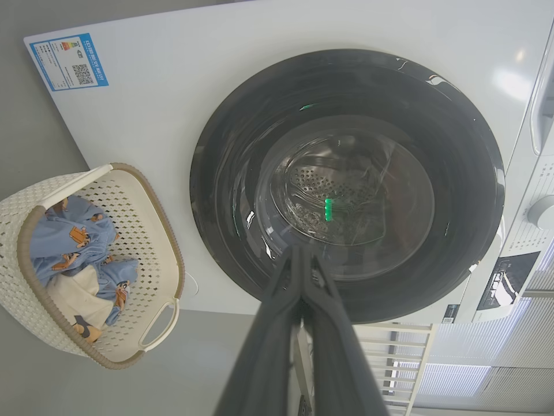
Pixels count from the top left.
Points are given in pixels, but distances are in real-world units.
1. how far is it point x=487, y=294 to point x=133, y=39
0.719 m
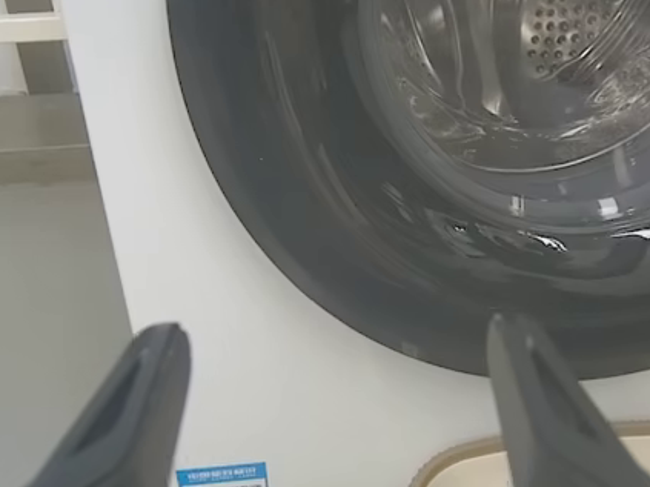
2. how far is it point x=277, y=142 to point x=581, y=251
0.208 m
